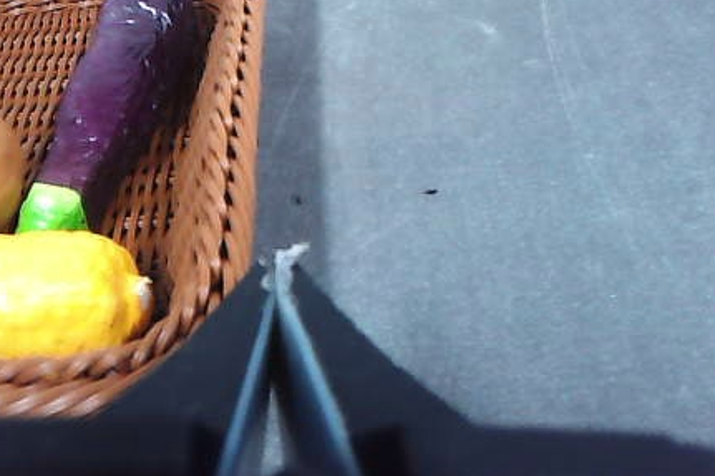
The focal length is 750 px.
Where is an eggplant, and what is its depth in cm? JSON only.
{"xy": [136, 65], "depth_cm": 28.8}
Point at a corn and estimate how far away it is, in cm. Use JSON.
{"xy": [42, 292], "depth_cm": 20.0}
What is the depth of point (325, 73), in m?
0.354
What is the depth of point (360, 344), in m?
0.097
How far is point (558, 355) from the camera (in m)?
0.233
